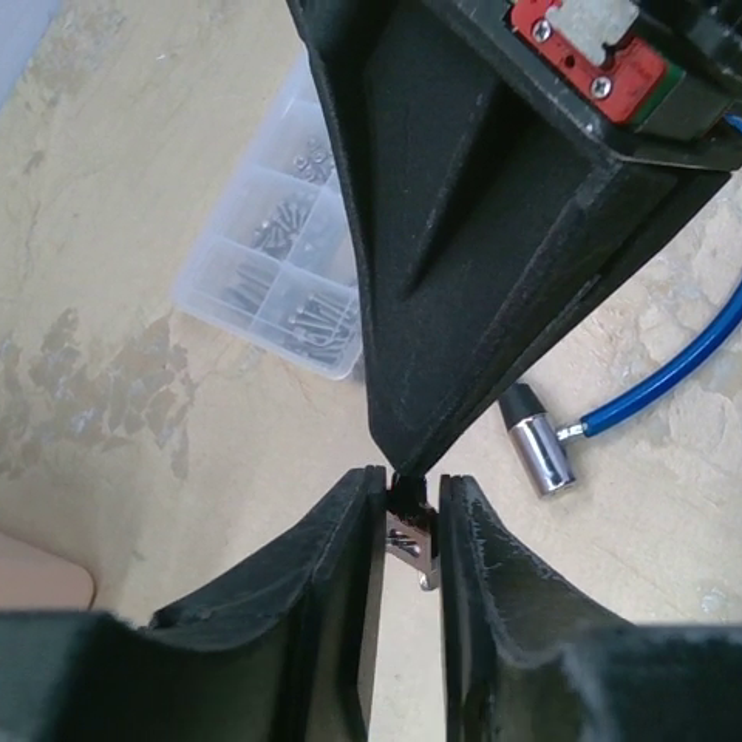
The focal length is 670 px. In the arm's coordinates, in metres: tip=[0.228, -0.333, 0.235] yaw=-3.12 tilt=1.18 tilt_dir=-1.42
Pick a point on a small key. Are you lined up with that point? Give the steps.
Small key: pixel (413, 544)
Where the gripper would land, going straight down: (412, 485)
Gap right in the image ≈ -0.003 m
Gap up in the image ≈ -0.012 m
Image right, in the arm's axes = (cos(yaw), sin(yaw)) = (cos(-3.12), sin(-3.12)) = (-1.000, -0.022)
Image up, in the arm's axes = (-sin(yaw), cos(yaw)) = (0.022, -1.000)
Move = gap right × image right + gap up × image up = -0.003 × (-1.000, -0.022) + (-0.012) × (0.022, -1.000) = (0.003, 0.012) m
Target = tip + move = (0.228, -0.333) + (0.003, 0.012) = (0.231, -0.321) m
Length of the move = √(0.003² + 0.012²) = 0.012 m
Lined up (within 0.02 m)? 0.012 < 0.02, so yes
